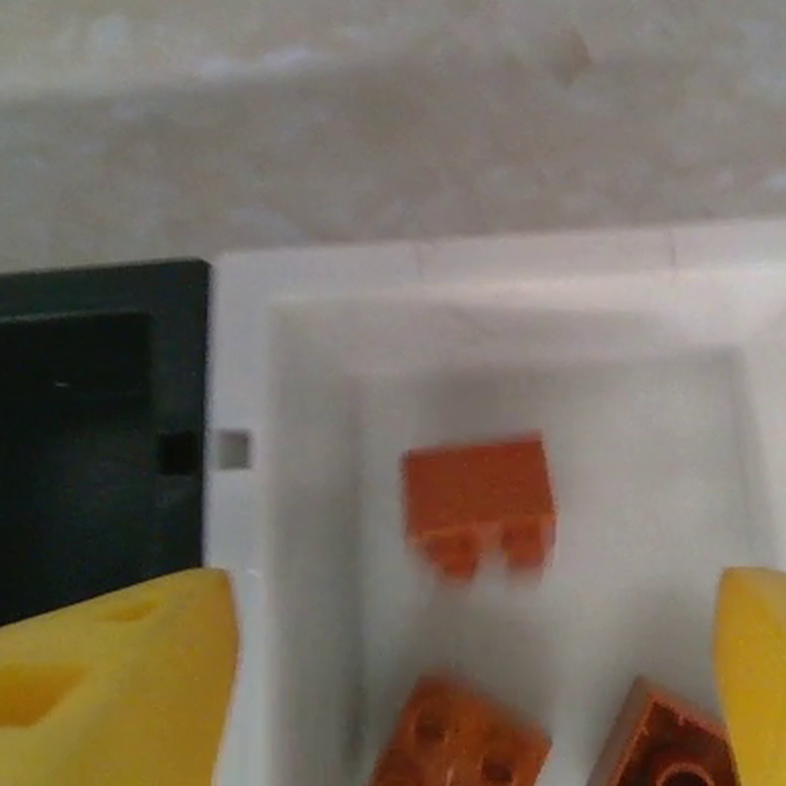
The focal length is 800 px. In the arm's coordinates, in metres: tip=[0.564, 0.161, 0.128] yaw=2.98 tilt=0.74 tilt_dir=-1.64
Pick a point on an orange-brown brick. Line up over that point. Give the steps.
Orange-brown brick: pixel (455, 740)
Where the gripper would land: (510, 571)
Offset right in the picture ~ -0.012 m
Offset up in the picture ~ -0.034 m
Picture right, in the arm's axes = (cos(yaw), sin(yaw)) = (cos(2.98), sin(2.98)) = (-0.987, 0.161)
Picture up, in the arm's axes = (-sin(yaw), cos(yaw)) = (-0.161, -0.987)
Move = offset right * picture right + offset up * picture up = -0.012 * (-0.987, 0.161) + (-0.034) * (-0.161, -0.987) = (0.017, 0.032) m
New position = tip + move = (0.564, 0.161) + (0.017, 0.032) = (0.581, 0.193) m
Length of the move = sqrt(0.017**2 + 0.032**2) = 0.036 m
Lined up before moving (within 0.02 m)? 0.036 >= 0.02, so no
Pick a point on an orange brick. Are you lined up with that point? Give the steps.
Orange brick: pixel (478, 500)
Where the gripper would land: (510, 571)
Offset right in the picture ~ -0.006 m
Offset up in the picture ~ 0.016 m
Picture right, in the arm's axes = (cos(yaw), sin(yaw)) = (cos(2.98), sin(2.98)) = (-0.987, 0.161)
Picture up, in the arm's axes = (-sin(yaw), cos(yaw)) = (-0.161, -0.987)
Move = offset right * picture right + offset up * picture up = -0.006 * (-0.987, 0.161) + 0.016 * (-0.161, -0.987) = (0.003, -0.017) m
New position = tip + move = (0.564, 0.161) + (0.003, -0.017) = (0.567, 0.144) m
Length of the move = sqrt(0.003**2 + (-0.017)**2) = 0.017 m
Lined up (within 0.02 m)? 0.017 < 0.02, so yes
